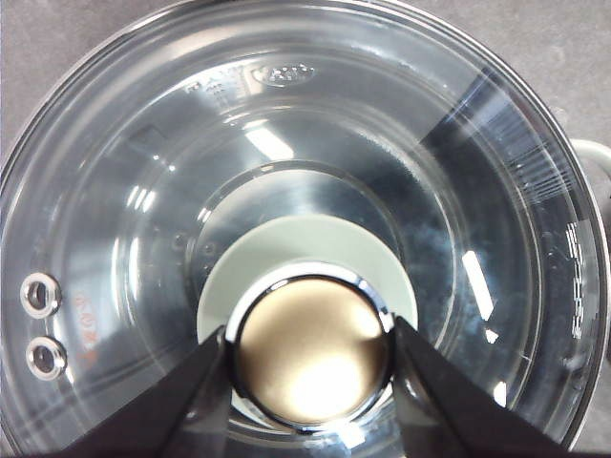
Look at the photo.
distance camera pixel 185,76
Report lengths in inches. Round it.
7 in
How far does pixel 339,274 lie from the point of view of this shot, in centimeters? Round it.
11 cm
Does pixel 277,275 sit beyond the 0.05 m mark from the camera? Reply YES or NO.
YES
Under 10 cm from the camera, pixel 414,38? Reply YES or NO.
NO
